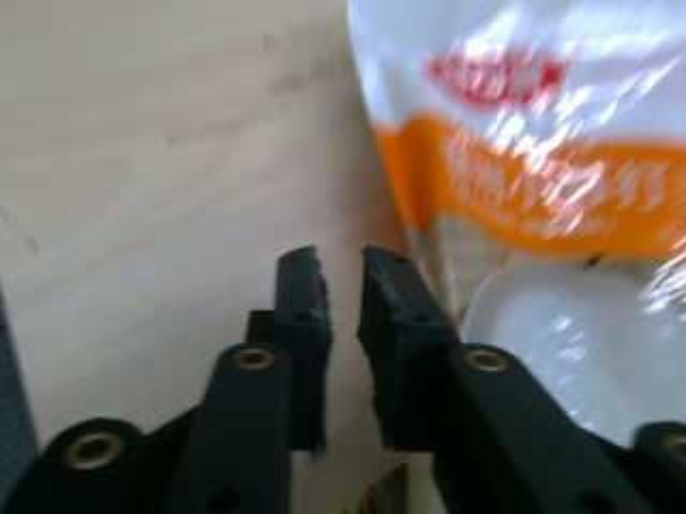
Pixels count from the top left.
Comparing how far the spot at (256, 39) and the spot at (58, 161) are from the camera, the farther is the spot at (256, 39).
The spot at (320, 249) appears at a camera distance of 163 millimeters.
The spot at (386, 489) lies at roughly 136 millimeters from the camera.
